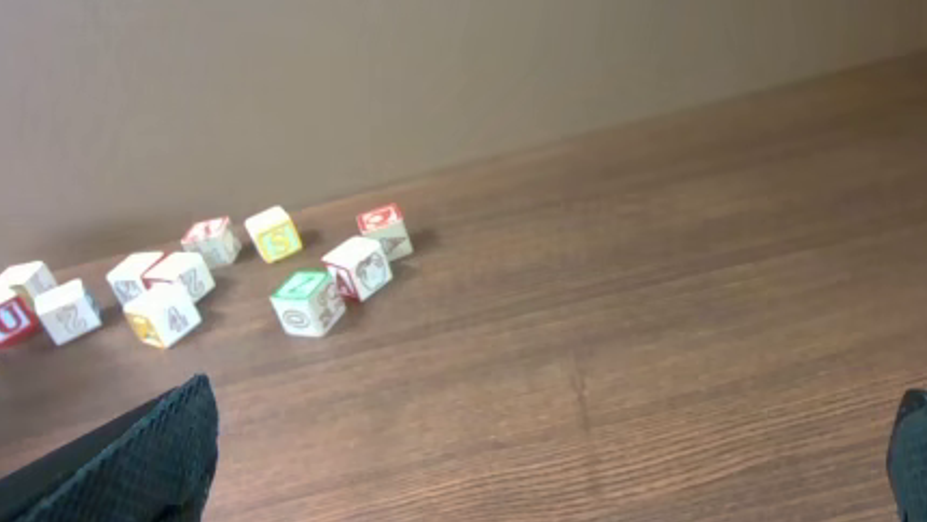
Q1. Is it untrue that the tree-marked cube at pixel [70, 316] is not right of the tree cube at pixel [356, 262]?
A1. no

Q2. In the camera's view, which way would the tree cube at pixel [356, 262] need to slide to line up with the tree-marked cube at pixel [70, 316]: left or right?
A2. left

